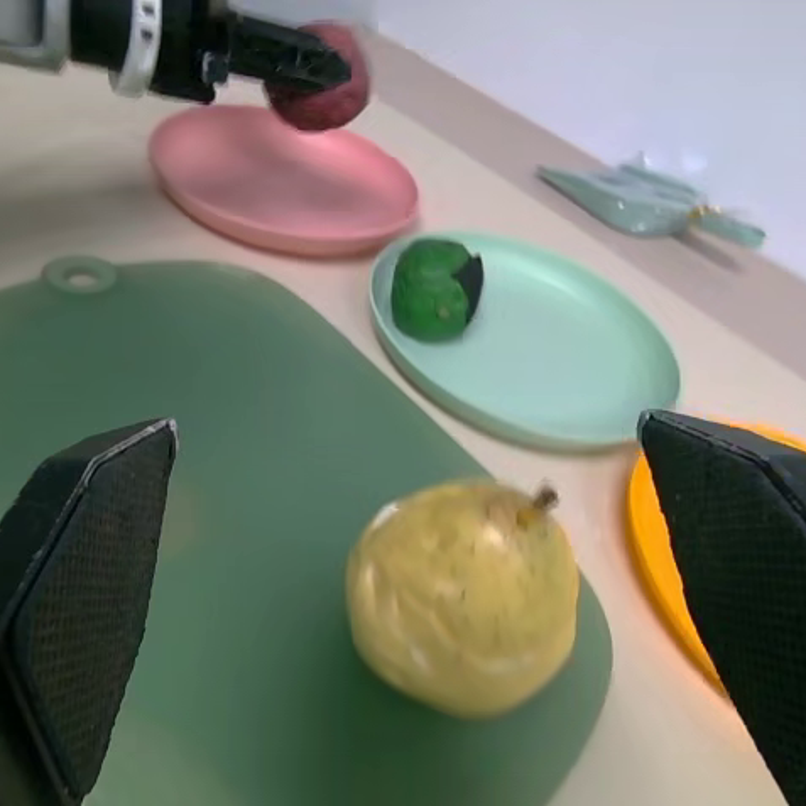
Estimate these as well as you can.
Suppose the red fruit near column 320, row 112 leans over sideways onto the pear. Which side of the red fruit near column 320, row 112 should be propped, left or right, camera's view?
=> right
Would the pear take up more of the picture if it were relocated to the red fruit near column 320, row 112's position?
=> no
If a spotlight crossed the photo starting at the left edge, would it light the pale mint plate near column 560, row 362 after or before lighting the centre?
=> after
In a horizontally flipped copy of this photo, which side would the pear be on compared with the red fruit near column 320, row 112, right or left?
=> left
